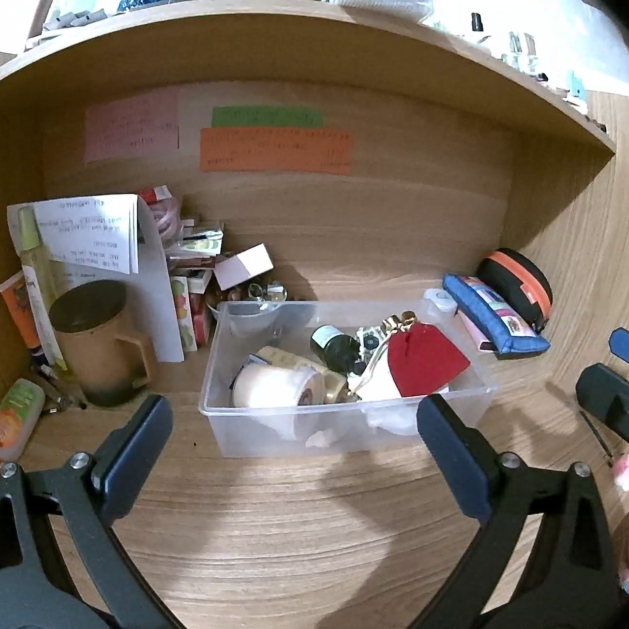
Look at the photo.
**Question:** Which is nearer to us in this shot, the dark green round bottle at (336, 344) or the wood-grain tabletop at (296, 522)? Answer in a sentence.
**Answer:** Out of the dark green round bottle at (336, 344) and the wood-grain tabletop at (296, 522), closest to the camera is the wood-grain tabletop.

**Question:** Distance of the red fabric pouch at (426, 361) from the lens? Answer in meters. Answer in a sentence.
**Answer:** The red fabric pouch at (426, 361) appears at a camera distance of 0.250 meters.

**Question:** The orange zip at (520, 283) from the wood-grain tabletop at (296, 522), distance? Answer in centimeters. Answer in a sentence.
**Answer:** The distance separating the orange zip at (520, 283) and the wood-grain tabletop at (296, 522) is roughly 42.9 centimeters.

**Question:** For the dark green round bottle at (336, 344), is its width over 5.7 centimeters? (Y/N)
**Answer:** N

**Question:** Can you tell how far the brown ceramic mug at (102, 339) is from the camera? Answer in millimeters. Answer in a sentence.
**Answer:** Seen from the camera, the brown ceramic mug at (102, 339) lies at a depth of 232 millimeters.

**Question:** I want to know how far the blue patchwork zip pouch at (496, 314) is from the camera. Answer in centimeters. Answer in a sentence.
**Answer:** Measured from the camera, the blue patchwork zip pouch at (496, 314) is 35.8 centimeters away.

